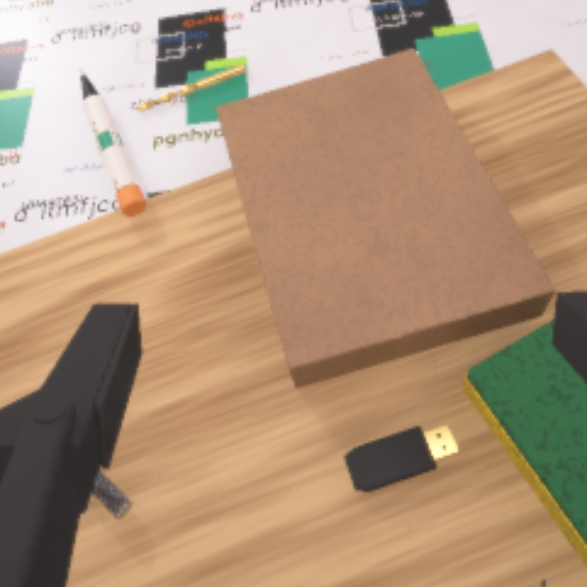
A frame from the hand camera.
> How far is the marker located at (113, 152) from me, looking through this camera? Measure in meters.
approx. 0.387 m
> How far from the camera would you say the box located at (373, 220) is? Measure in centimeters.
approx. 33.0 cm
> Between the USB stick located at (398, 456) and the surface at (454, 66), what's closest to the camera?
the USB stick located at (398, 456)
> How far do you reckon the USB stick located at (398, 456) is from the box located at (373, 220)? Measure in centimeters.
approx. 11.0 cm
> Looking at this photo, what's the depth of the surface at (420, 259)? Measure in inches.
approx. 12.6 in
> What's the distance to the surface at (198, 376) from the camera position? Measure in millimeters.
approx. 345 mm
